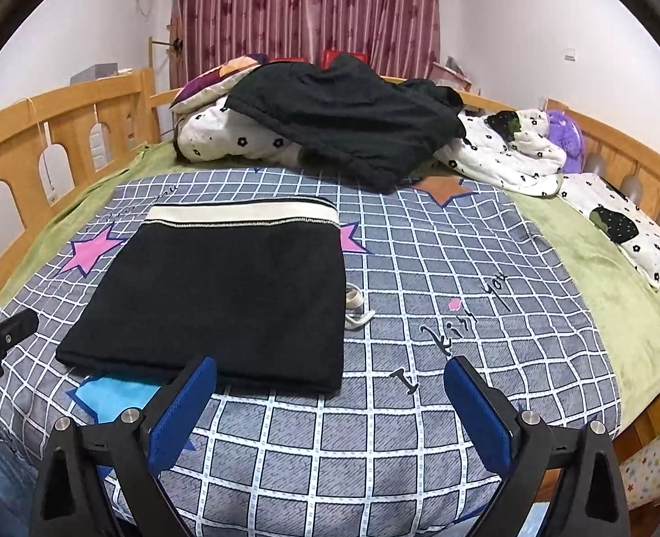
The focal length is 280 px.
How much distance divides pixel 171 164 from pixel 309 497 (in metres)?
0.954

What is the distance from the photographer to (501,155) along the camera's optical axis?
2.569ft

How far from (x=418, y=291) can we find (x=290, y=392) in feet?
0.655

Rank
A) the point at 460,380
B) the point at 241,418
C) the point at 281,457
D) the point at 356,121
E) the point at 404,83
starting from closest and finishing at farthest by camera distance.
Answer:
1. the point at 460,380
2. the point at 281,457
3. the point at 241,418
4. the point at 356,121
5. the point at 404,83

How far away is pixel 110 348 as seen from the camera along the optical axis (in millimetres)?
205

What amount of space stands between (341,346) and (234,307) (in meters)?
0.110

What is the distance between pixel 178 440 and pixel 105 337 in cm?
24.0

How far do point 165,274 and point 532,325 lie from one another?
1.518 ft

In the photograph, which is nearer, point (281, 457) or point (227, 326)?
point (281, 457)

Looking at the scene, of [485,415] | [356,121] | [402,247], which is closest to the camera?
[485,415]

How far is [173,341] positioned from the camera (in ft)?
0.732

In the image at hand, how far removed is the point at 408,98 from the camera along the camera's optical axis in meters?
0.536

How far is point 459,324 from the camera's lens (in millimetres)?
293

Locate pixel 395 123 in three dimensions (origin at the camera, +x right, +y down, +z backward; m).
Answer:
(0.141, -0.315, -0.534)

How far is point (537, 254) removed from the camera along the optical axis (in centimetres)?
41.5

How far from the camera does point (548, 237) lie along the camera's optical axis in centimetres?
47.2

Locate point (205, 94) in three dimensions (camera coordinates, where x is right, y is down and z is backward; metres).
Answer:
(-0.361, -0.511, -0.640)

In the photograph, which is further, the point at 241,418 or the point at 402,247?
the point at 402,247

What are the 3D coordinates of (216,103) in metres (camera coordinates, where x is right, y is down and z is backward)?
(-0.338, -0.496, -0.676)

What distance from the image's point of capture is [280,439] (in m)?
0.189

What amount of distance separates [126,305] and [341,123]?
1.726 ft

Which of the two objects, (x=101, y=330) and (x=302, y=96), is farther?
(x=302, y=96)

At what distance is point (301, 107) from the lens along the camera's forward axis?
541 mm
